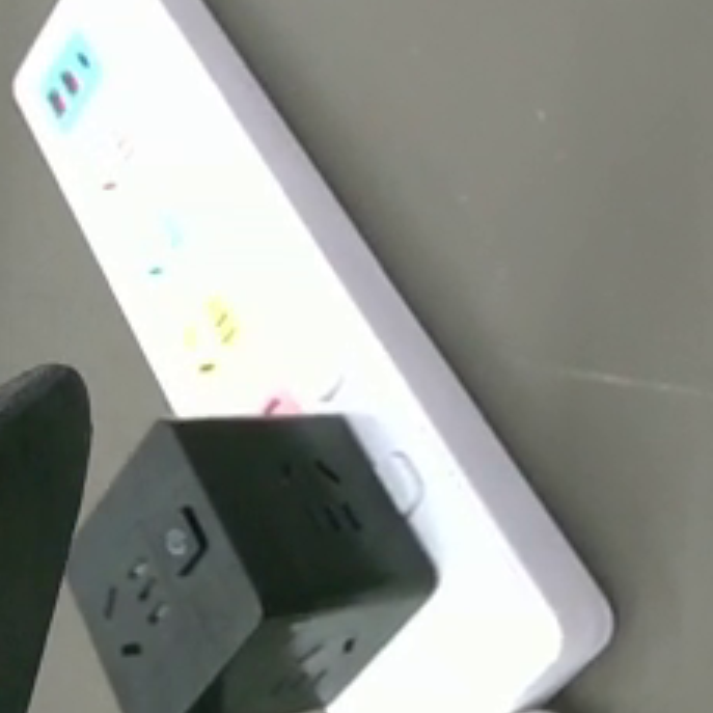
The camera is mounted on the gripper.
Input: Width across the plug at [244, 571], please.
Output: 3.2 inches
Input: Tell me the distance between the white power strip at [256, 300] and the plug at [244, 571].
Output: 4.3 inches
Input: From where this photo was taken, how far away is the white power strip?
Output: 14.4 inches
